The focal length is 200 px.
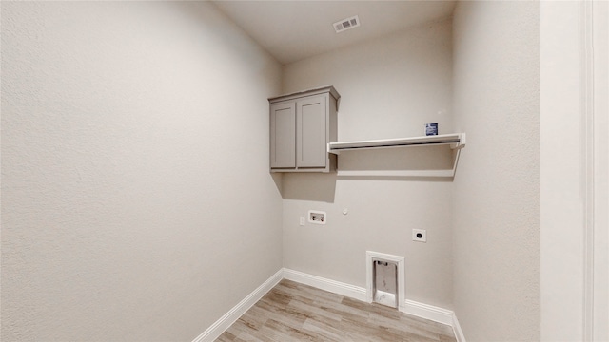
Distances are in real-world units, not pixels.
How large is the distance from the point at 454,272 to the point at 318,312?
1.28 metres

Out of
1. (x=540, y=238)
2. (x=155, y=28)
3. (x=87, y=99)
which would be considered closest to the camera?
(x=540, y=238)

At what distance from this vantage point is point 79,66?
0.96 m

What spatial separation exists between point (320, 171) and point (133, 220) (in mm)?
1515

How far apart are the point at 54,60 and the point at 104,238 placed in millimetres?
872

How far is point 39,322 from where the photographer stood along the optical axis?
0.84 m

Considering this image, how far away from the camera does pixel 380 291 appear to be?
6.94ft

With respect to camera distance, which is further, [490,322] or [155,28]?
[155,28]

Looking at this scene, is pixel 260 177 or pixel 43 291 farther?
pixel 260 177

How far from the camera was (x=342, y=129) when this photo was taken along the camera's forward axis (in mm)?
2230

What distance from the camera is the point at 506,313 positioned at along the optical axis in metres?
0.84

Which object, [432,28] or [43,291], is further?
[432,28]

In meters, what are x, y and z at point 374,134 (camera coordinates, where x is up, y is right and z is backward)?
(0.39, 0.74, -2.08)

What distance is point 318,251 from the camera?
2334 mm

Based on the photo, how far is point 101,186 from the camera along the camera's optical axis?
1.03m

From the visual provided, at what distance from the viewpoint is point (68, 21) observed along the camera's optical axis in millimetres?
926

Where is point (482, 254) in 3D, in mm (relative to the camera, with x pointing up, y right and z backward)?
(-460, 987, -1090)

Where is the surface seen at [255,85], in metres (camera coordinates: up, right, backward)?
(0.92, -0.53, -2.11)

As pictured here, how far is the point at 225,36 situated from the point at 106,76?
3.50 feet

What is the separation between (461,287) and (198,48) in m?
2.74

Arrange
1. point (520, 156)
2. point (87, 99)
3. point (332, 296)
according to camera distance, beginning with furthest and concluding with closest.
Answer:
point (332, 296), point (87, 99), point (520, 156)

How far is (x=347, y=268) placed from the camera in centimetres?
217

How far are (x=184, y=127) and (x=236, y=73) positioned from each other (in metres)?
0.79
